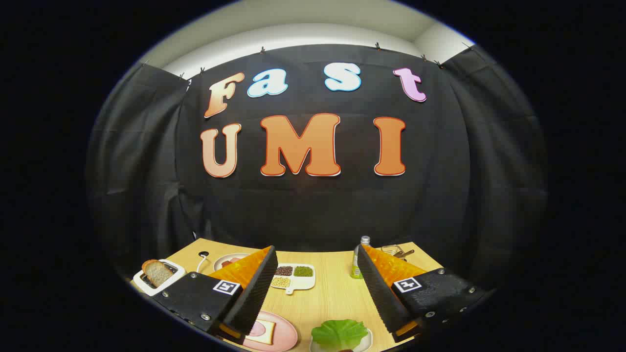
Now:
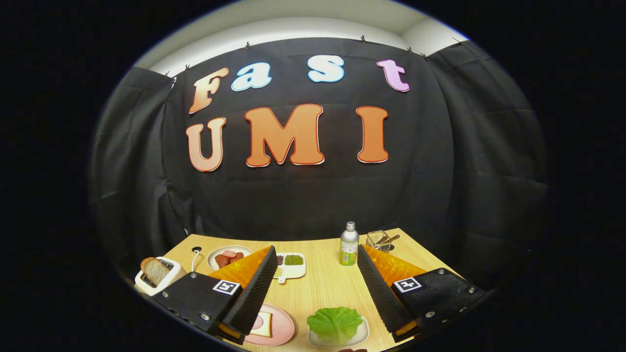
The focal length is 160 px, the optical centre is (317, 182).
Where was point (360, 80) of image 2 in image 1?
[377, 89]
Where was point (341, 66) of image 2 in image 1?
[358, 75]
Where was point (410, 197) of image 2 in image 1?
[425, 210]
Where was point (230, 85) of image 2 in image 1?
[245, 91]
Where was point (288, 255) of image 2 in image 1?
[298, 267]
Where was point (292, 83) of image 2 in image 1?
[308, 91]
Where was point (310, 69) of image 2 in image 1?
[326, 77]
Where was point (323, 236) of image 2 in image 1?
[335, 249]
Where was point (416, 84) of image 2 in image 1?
[433, 93]
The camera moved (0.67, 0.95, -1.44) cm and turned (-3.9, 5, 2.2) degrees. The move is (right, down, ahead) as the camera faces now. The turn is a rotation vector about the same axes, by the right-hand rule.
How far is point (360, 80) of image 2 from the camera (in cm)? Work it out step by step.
Same point in image 1: (377, 89)
Lens distortion: too large to triangulate
Depth by eye ≈ 61.5 cm
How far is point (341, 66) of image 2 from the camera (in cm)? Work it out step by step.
Same point in image 1: (358, 75)
Lens distortion: too large to triangulate
Depth by eye ≈ 59.8 cm
